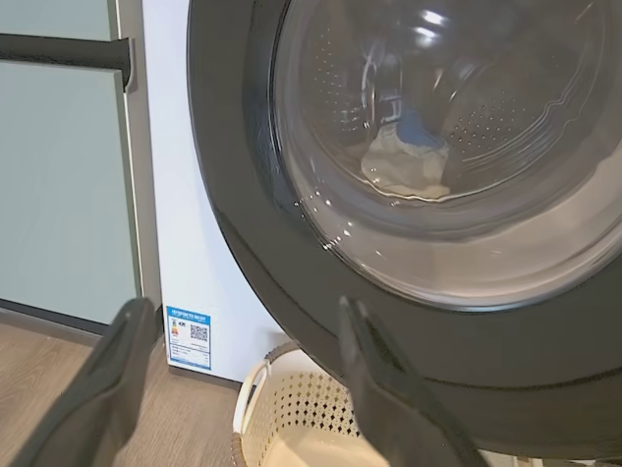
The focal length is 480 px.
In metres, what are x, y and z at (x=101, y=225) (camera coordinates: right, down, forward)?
(-0.281, -0.010, 0.615)

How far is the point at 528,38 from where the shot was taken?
1.389ft

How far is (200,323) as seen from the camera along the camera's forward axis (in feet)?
2.198

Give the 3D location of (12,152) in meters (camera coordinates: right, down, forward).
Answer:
(-0.389, -0.106, 0.580)

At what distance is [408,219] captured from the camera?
21.12 inches

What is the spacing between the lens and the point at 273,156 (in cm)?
50.7

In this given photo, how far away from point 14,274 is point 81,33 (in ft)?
1.397

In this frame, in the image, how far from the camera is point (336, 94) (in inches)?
19.20

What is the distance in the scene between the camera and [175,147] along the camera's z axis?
1.748 ft

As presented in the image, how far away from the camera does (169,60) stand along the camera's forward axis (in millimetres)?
479

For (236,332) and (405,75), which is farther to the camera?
(236,332)

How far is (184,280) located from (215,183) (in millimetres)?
187

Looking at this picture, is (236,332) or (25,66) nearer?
(25,66)

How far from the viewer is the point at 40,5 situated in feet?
1.537

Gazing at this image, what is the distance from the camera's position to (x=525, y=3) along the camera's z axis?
0.410 meters

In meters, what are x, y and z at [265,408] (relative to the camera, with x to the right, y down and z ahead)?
(-0.058, 0.225, 0.608)

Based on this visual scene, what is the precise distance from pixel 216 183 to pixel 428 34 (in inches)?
9.74

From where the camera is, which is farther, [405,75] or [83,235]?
[83,235]

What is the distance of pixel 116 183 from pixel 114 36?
0.581 ft

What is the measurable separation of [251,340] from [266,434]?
0.124 m

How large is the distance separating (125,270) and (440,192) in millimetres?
426
